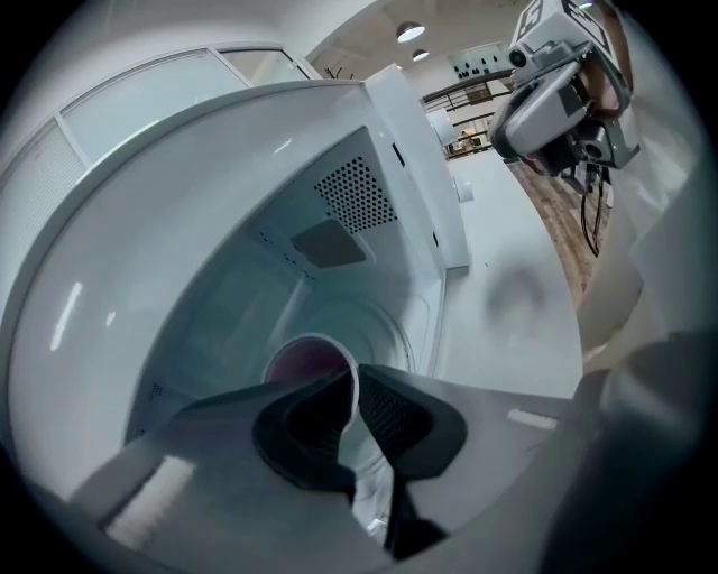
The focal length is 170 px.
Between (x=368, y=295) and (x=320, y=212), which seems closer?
(x=320, y=212)

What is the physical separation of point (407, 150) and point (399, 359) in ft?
0.684

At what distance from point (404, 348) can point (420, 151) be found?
198 mm

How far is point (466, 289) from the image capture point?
0.211 meters

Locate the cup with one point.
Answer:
(305,362)

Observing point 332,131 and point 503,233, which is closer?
point 332,131

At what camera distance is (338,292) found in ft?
0.937

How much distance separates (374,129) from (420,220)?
0.298 feet

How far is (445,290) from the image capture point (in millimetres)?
230

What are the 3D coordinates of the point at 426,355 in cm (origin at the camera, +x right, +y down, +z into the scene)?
(7.1, 7.5, 15.7)

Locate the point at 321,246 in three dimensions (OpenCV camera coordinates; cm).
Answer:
(-5.0, -5.3, 23.4)

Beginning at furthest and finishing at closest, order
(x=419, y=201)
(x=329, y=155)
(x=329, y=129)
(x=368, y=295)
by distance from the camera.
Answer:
(x=368, y=295) → (x=419, y=201) → (x=329, y=155) → (x=329, y=129)

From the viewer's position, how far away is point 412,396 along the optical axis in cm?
6.5

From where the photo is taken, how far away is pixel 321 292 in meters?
0.313

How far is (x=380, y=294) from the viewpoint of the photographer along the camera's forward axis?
0.762ft

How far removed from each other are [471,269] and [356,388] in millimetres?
229

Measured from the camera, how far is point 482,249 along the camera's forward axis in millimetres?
229

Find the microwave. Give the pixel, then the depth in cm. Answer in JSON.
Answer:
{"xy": [369, 202], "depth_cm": 14.7}

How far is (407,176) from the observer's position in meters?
0.135
